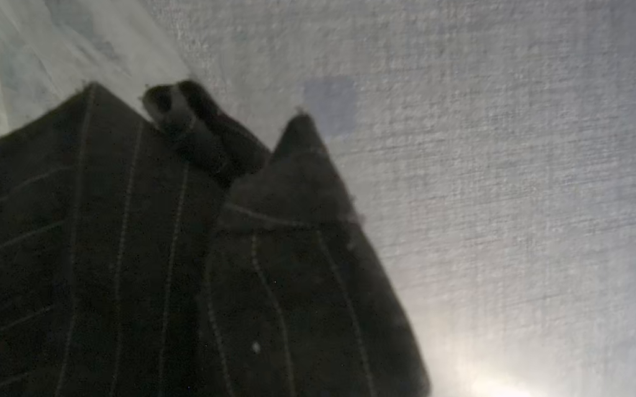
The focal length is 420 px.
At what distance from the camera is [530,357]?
67.1cm

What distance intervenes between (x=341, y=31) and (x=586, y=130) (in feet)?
1.24

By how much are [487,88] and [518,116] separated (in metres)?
0.06

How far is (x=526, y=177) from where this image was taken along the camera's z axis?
628 millimetres

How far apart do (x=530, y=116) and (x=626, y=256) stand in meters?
0.27

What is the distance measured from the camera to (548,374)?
2.253 ft

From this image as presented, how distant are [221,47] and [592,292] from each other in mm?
638

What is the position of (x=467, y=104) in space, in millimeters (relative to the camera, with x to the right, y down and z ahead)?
(192, -115, 589)

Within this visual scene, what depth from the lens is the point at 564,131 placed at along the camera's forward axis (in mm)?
637

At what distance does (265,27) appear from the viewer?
50.0cm

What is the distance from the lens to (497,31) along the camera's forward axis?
1.932 ft

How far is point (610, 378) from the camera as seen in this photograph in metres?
0.73

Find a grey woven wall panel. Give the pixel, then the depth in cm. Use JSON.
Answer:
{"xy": [494, 92], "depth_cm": 59.8}

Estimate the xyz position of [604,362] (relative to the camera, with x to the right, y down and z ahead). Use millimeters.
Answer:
(444, 245, 718)

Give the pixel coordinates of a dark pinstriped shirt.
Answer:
[105,320]

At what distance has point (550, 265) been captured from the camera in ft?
2.17

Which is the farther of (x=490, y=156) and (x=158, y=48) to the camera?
(x=490, y=156)

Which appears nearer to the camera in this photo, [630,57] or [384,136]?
[384,136]
